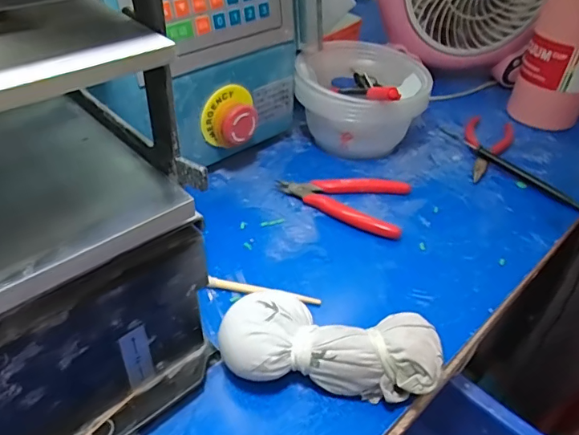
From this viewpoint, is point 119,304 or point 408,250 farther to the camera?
point 408,250

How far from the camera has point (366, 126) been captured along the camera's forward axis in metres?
0.455

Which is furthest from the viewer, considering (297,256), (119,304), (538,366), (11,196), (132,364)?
(538,366)

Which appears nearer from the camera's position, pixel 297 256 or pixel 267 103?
pixel 297 256

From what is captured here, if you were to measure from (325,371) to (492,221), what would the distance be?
236mm

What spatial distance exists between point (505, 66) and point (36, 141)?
0.582 m

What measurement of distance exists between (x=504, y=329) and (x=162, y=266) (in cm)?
99.0

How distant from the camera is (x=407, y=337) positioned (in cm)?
28.1

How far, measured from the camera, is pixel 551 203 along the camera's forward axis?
1.469 ft

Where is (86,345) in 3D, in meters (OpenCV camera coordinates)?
(-0.096, 0.060, 0.224)

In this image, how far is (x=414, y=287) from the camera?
1.202 feet

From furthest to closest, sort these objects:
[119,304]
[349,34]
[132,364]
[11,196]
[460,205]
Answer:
[349,34] > [460,205] > [132,364] > [119,304] > [11,196]

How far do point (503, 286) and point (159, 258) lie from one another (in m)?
0.270

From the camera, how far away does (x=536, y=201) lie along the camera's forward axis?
1.477 ft

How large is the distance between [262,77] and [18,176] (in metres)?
0.273

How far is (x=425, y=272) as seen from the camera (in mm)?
379

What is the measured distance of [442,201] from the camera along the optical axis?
448 mm

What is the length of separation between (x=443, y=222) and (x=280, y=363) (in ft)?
0.721

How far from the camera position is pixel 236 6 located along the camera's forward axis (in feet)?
1.287

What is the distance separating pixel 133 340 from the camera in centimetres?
25.5

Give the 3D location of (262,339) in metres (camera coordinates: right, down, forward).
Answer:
(-0.016, 0.072, 0.283)

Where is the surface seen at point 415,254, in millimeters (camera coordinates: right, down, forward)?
(105, 31, 397)

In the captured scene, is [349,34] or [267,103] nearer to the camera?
[267,103]
